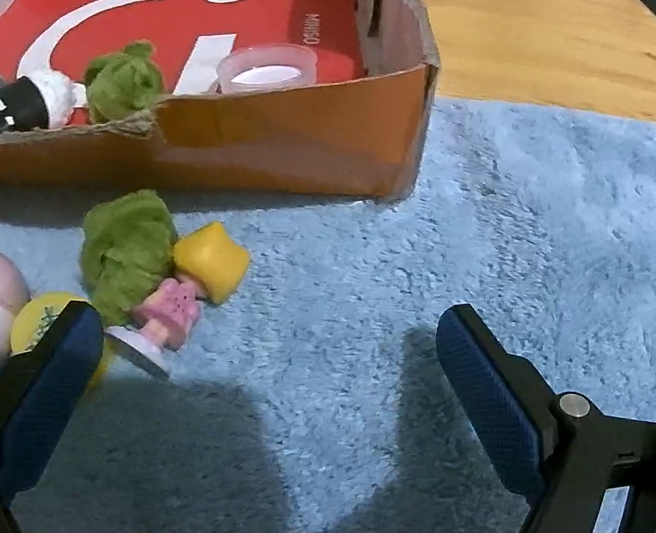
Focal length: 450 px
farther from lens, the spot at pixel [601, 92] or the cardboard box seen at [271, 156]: the spot at pixel [601, 92]
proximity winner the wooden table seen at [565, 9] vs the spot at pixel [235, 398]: the spot at pixel [235, 398]
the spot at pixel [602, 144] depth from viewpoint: 17 centimetres
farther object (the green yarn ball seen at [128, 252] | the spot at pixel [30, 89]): the spot at pixel [30, 89]
